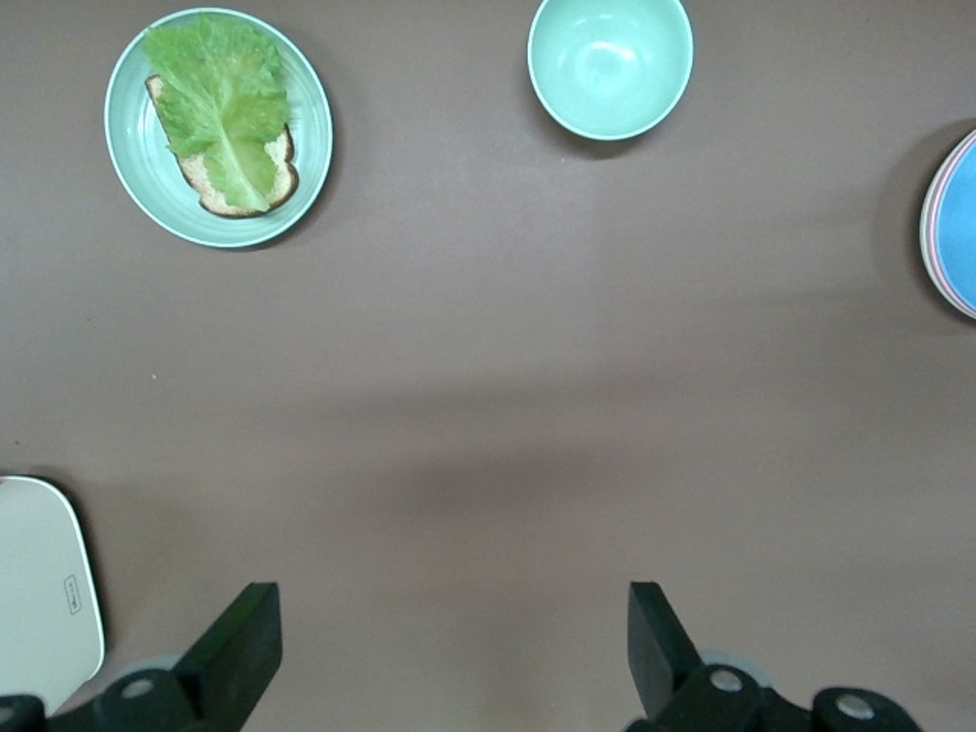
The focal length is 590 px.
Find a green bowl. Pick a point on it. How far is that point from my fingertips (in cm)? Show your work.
Where the fingertips would meet: at (455, 596), depth ≈ 16.4 cm
Green bowl: at (607, 60), depth ≈ 51.9 cm
Forward = object depth - fingertip depth = 51.9 - 16.4 = 35.5 cm
Right of the fingertips ≈ 11.2 cm
Down from the fingertips ≈ -33.8 cm
Distance = √(forward² + right² + down²) = √(35.5² + 11.2² + (-33.8)²) = 50.3 cm
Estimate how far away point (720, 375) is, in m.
0.58
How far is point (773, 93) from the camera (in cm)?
53.3
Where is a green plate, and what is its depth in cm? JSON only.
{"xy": [147, 168], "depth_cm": 53.6}
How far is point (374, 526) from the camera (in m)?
0.60
